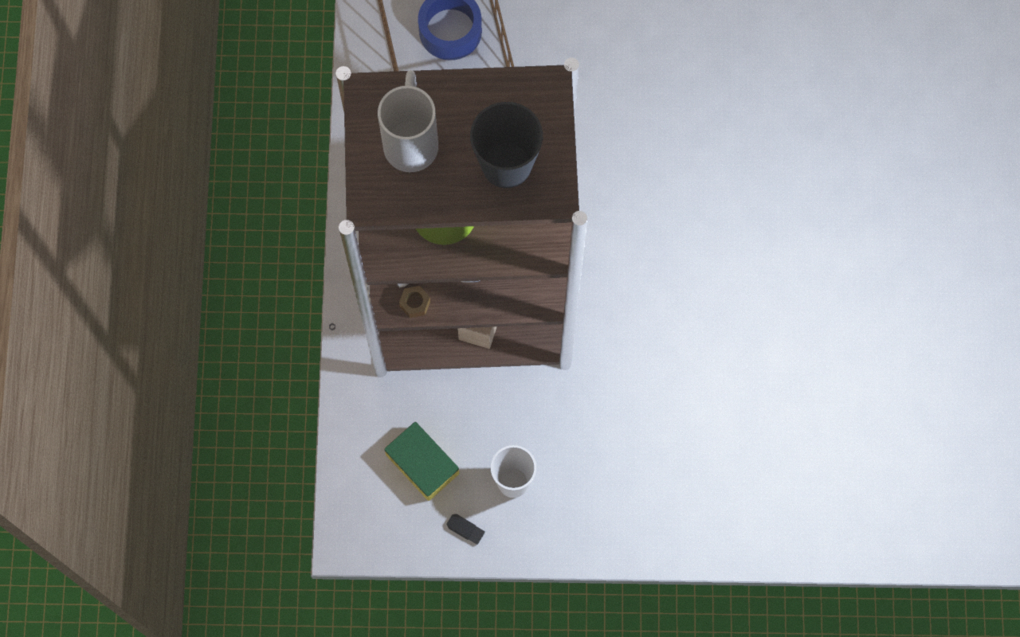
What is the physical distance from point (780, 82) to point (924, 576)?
2.666 feet

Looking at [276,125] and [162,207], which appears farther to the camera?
[276,125]

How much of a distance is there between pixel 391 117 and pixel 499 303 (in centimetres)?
51.4

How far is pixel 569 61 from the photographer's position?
2.541 meters

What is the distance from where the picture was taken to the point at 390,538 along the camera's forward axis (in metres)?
3.072

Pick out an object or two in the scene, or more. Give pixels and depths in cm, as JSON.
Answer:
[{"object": "cup", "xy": [506, 142], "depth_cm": 250.7}]

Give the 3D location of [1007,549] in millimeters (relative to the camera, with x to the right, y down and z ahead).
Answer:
(743, 344, 3068)

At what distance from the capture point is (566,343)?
9.838 feet

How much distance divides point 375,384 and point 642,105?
619 millimetres

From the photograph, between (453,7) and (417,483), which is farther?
(453,7)

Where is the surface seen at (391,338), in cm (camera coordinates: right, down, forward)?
(-18.1, 3.1, 314.2)

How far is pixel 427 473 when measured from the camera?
3060 millimetres

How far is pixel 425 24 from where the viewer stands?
3252 millimetres

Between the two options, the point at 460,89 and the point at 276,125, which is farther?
the point at 276,125

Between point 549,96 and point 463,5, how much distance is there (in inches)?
31.41

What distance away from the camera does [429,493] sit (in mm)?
3051

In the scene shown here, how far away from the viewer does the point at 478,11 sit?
10.689ft

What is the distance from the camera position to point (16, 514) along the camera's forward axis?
2636mm
